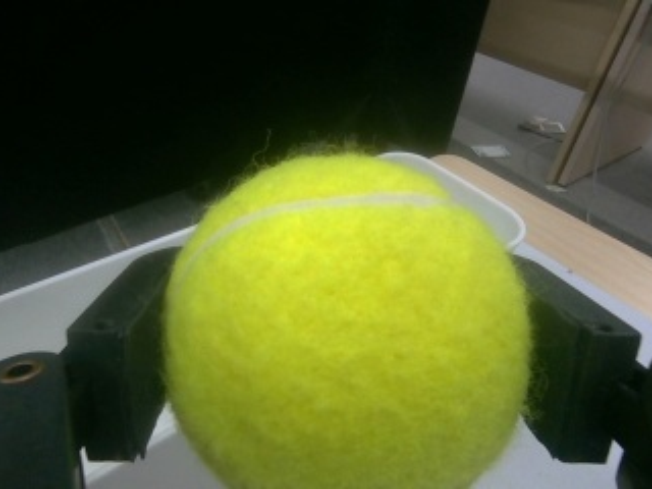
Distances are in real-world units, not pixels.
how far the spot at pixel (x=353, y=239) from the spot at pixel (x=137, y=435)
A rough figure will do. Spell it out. five centimetres
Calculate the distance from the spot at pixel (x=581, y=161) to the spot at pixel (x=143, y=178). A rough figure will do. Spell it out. one hundred forty-five centimetres
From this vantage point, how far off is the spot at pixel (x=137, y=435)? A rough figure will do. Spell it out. seven centimetres
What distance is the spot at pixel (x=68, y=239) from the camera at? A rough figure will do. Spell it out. one hundred thirty-one centimetres
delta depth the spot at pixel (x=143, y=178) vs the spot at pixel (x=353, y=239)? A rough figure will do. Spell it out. one hundred twelve centimetres
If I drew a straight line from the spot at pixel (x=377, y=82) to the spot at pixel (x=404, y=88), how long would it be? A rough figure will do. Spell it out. eight centimetres
